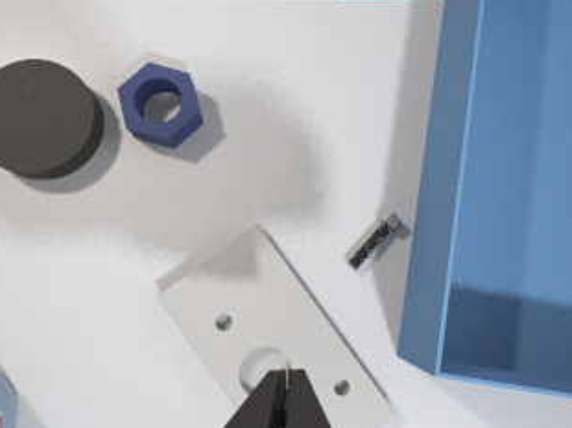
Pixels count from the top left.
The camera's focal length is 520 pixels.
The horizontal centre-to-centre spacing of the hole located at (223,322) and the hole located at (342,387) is 58 mm.
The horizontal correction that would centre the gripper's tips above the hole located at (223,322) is 31 mm.
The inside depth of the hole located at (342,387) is 6 mm.
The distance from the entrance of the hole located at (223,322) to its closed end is 6 mm.
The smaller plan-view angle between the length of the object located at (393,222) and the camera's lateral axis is 48 degrees.
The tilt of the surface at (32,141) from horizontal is 0 degrees.
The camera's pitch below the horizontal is 82 degrees.
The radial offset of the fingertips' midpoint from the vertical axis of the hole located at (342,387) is 27 mm.
